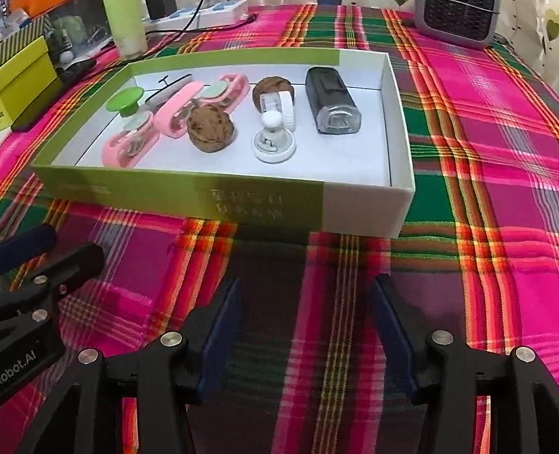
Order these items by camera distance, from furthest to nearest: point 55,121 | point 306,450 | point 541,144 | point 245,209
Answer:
point 55,121 > point 541,144 > point 245,209 > point 306,450

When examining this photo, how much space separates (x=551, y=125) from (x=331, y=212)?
0.26 meters

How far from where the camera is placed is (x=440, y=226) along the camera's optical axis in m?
0.14

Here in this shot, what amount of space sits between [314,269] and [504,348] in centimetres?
9.7

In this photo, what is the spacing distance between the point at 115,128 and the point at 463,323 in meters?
0.28

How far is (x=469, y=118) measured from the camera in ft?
0.61

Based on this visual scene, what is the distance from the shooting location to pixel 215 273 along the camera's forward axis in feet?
0.45

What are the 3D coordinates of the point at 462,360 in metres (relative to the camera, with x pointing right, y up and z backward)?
(0.046, -0.036, -0.060)

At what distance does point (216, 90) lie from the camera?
192mm

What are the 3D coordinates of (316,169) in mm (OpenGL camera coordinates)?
(21, 33, -166)

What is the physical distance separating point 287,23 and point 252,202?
348 millimetres

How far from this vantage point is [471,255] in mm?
124

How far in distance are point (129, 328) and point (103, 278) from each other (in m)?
0.04

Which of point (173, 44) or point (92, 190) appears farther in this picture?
point (173, 44)

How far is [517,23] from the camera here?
1.082 feet

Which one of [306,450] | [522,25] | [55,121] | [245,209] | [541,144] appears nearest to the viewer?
[306,450]

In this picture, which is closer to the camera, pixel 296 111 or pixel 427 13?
pixel 296 111

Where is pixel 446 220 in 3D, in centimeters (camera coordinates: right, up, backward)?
(8.7, 0.3, -13.7)

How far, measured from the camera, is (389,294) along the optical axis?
9.2cm

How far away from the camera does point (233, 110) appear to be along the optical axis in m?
0.21

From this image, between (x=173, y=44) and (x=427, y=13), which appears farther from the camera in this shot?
(x=173, y=44)

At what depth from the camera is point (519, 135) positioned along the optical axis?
173 mm

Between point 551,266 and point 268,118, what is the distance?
0.18 meters
